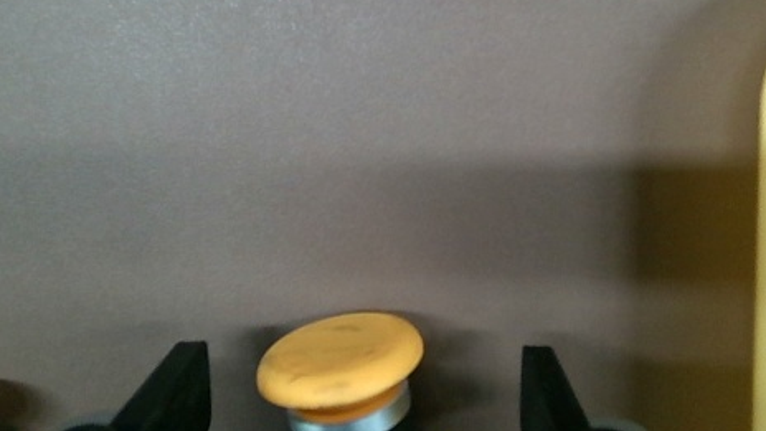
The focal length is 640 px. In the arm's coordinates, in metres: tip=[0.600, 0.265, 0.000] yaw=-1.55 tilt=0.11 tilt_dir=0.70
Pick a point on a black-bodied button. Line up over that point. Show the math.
Black-bodied button: pixel (347, 402)
Where the gripper would land: (371, 370)
Offset right in the picture ≈ -0.002 m
Offset up in the picture ≈ 0.002 m
Picture right, in the arm's axes = (cos(yaw), sin(yaw)) = (cos(-1.55), sin(-1.55)) = (0.021, -1.000)
Picture up, in the arm's axes = (-sin(yaw), cos(yaw)) = (1.000, 0.021)
Move = offset right × picture right + offset up × picture up = -0.002 × (0.021, -1.000) + 0.002 × (1.000, 0.021) = (0.002, 0.002) m
New position = tip + move = (0.600, 0.265) + (0.002, 0.002) = (0.602, 0.267) m
Distance to move = √(0.002² + 0.002²) = 0.003 m
Lined up before the move (within 0.02 m)? 0.003 < 0.02, so yes
